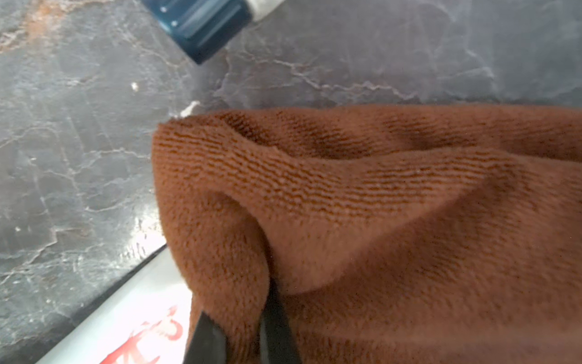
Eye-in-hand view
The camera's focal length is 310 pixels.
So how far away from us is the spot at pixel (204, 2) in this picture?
6.3cm.
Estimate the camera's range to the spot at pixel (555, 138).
10.3cm.
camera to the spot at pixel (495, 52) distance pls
10.2cm.
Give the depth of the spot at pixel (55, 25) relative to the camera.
8.4cm.
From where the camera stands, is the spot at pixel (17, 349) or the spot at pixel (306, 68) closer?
The spot at pixel (306, 68).
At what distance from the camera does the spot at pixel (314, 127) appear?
9.5cm.
